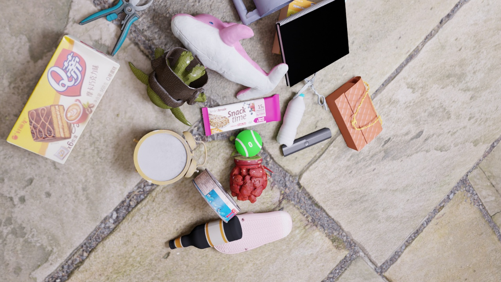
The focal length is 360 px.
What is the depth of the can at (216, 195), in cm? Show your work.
Edges: (198, 174), (233, 216)
Real span across the line of sight ≈ 12.7 cm
Span in the image = sqrt((233 - 198)^2 + (216 - 174)^2) = 55 px
Distance from the camera = focal length * real span / span in the image = 360 * 12.7 / 55 = 83.1 cm
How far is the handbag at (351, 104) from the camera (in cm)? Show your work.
Edges: (342, 84), (370, 142)
Real span across the line of sight ≈ 17.0 cm
Span in the image = sqrt((370 - 342)^2 + (142 - 84)^2) = 64 px
Distance from the camera = focal length * real span / span in the image = 360 * 17.0 / 64 = 95.6 cm
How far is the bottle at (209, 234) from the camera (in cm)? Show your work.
Edges: (169, 245), (241, 226)
Real span across the line of sight ≈ 18.4 cm
Span in the image = sqrt((241 - 169)^2 + (245 - 226)^2) = 74 px
Distance from the camera = focal length * real span / span in the image = 360 * 18.4 / 74 = 89.5 cm
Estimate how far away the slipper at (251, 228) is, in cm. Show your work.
Edges: (214, 246), (292, 224)
Real span across the line of sight ≈ 21.5 cm
Span in the image = sqrt((292 - 214)^2 + (246 - 224)^2) = 81 px
Distance from the camera = focal length * real span / span in the image = 360 * 21.5 / 81 = 95.6 cm
